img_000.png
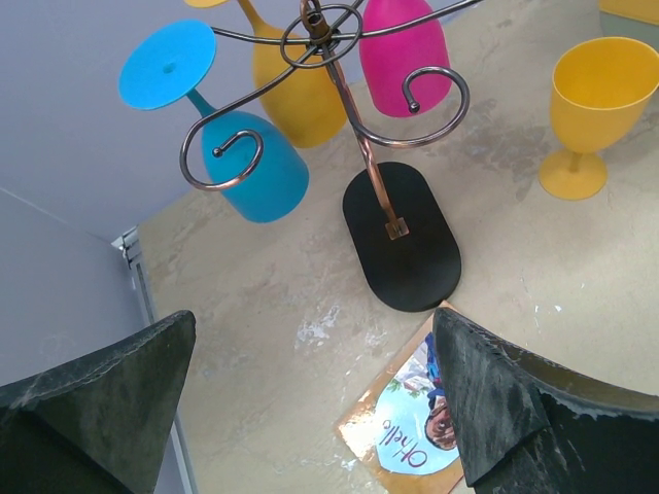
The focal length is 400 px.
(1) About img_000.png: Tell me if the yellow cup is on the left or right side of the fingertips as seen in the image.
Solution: right
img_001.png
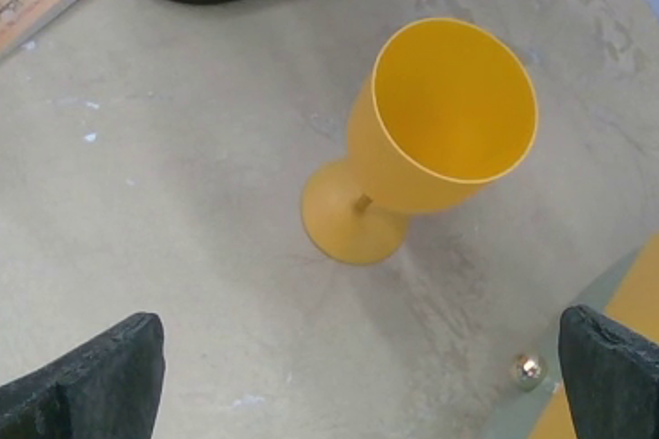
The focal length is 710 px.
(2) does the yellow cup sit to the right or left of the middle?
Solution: right
